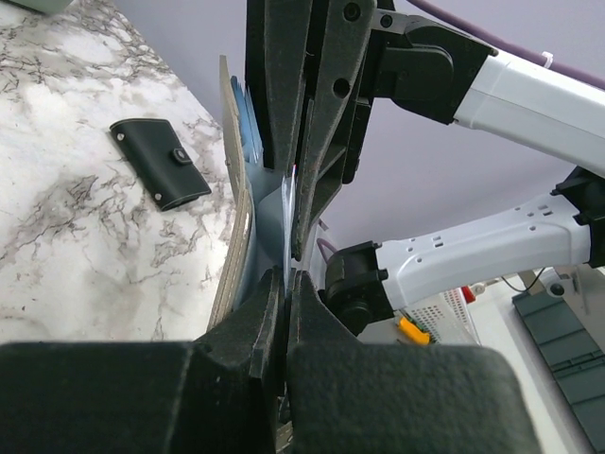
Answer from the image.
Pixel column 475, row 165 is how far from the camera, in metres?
0.638 m.
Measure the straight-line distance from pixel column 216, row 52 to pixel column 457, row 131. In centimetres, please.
41.0 cm.
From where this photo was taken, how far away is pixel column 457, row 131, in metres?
0.613 m.
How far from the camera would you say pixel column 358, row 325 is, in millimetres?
393 mm.
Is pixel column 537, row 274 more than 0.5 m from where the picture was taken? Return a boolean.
True
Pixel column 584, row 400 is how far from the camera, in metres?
1.902 m.
